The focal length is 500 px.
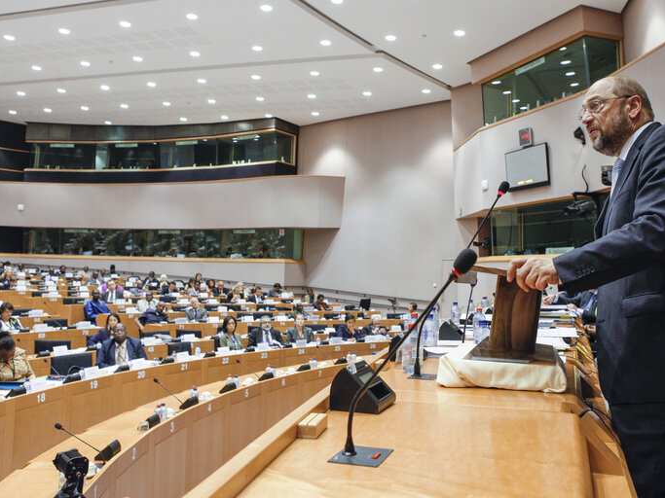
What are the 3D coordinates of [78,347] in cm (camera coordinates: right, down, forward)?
(-344, 134, 699)

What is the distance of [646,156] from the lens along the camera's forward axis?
119 centimetres

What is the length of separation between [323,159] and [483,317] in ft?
43.0

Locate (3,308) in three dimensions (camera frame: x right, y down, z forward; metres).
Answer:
(-4.27, 0.78, 6.73)

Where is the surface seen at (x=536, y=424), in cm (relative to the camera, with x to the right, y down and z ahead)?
(48, 41, 117)

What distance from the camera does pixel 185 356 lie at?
5507 mm

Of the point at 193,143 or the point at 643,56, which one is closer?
the point at 643,56

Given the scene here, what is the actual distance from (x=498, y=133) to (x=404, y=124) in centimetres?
465

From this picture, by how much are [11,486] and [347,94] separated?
1266 cm

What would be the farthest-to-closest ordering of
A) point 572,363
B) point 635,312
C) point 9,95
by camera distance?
1. point 9,95
2. point 572,363
3. point 635,312

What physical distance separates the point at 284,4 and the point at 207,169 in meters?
8.86

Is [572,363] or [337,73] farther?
[337,73]

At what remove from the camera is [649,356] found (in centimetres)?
113

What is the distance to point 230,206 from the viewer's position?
16.3 m

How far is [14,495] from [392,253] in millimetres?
12581

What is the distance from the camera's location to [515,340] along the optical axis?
170cm

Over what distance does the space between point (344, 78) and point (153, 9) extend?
468 centimetres

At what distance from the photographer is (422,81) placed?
1233 cm

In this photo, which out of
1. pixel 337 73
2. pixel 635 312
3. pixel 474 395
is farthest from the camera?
pixel 337 73

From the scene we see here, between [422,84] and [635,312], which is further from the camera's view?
[422,84]

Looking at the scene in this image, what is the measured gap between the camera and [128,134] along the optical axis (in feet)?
59.5

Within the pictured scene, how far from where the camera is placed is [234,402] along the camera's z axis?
4.24m

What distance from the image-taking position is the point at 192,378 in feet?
17.3
